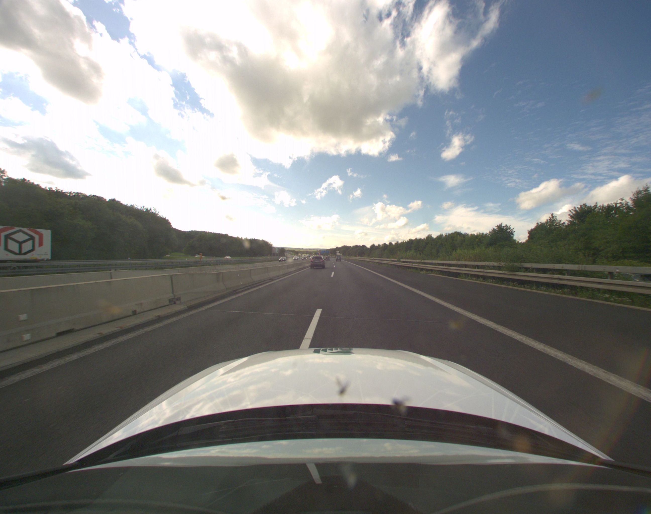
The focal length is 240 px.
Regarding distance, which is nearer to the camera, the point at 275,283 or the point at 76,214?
the point at 275,283

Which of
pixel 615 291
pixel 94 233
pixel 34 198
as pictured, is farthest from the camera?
pixel 94 233

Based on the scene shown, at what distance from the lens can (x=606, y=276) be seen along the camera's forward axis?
9.01 meters

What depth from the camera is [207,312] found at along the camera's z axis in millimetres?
6902

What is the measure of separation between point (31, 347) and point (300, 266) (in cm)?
2940

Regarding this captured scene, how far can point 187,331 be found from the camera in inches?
202

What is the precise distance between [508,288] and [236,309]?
36.4ft

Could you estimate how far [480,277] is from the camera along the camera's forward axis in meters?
15.0

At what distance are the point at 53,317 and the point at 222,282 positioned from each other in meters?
6.63

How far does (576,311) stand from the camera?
6.37m

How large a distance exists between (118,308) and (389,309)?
6779 millimetres

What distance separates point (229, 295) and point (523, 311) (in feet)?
32.9

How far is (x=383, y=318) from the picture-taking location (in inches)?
233

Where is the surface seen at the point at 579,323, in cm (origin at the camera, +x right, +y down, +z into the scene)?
(539, 144, 526)

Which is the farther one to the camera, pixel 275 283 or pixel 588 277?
pixel 275 283

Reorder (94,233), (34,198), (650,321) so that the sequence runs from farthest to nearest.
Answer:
(94,233), (34,198), (650,321)

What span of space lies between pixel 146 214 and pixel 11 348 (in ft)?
265

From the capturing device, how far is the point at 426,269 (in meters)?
20.7

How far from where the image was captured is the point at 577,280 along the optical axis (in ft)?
27.6

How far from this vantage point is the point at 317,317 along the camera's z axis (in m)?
6.21

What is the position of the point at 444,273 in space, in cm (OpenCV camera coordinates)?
(892, 135, 1895)

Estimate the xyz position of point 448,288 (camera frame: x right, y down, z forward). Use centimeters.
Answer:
(541, 147, 1113)

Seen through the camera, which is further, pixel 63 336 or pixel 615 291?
pixel 615 291
